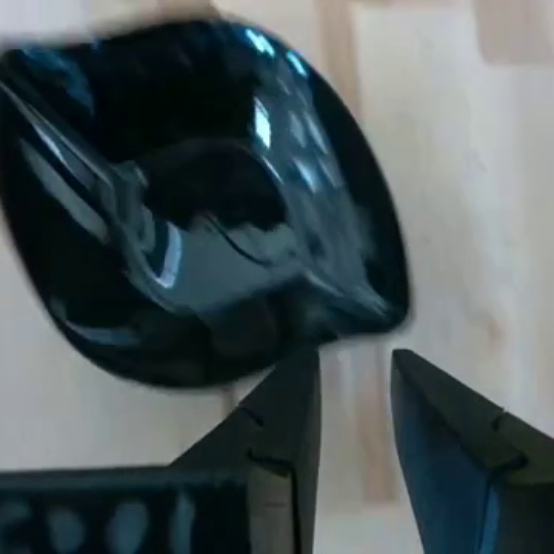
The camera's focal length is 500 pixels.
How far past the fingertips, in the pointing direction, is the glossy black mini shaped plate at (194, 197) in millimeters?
24mm
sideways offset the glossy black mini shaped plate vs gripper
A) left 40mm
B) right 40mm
A
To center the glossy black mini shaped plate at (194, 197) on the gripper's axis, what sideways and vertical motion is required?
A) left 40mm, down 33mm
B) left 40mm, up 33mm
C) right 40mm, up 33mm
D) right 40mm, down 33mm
B
